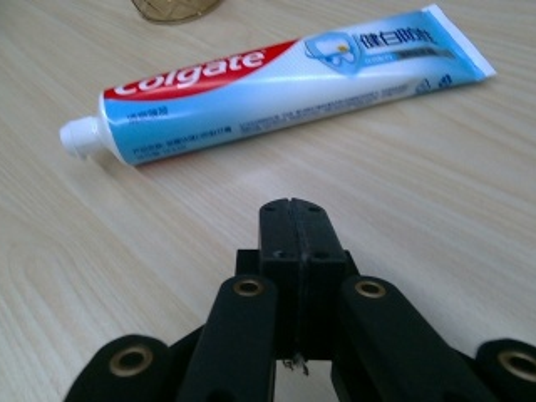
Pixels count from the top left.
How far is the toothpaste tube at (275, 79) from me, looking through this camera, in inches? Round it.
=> I'd say 7 inches.
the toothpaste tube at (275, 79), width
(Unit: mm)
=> I'd say 39 millimetres.
